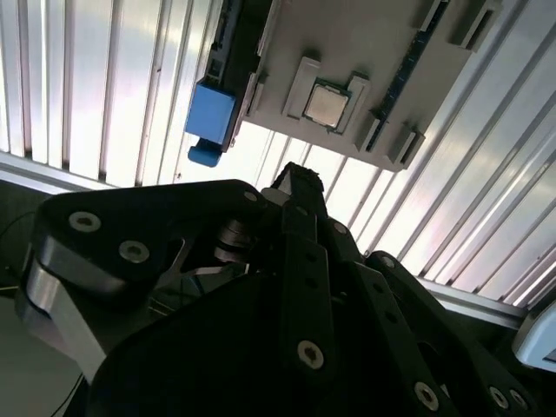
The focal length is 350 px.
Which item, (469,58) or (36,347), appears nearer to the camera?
(469,58)

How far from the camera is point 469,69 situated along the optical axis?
308mm

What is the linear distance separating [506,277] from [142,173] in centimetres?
46.0

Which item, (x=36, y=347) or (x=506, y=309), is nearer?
(x=506, y=309)

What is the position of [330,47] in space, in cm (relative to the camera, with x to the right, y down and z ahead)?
(4.6, -13.7, 29.5)

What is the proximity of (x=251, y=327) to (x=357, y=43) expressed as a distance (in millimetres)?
283

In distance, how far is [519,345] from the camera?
1.483 feet

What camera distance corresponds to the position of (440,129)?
338 mm

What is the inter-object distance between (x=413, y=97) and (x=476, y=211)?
0.525 feet

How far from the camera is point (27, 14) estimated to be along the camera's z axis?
0.979 feet

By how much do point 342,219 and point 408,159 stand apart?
10.7 centimetres

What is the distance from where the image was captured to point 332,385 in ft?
0.208

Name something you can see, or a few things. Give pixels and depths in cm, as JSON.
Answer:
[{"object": "processor chip", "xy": [326, 102], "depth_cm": 31.1}]

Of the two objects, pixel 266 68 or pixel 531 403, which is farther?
pixel 266 68

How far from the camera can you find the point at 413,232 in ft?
1.320

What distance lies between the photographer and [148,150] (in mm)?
362

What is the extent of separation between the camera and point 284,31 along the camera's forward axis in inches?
11.41

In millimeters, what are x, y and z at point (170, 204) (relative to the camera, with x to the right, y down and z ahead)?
(-29, 0, 95)
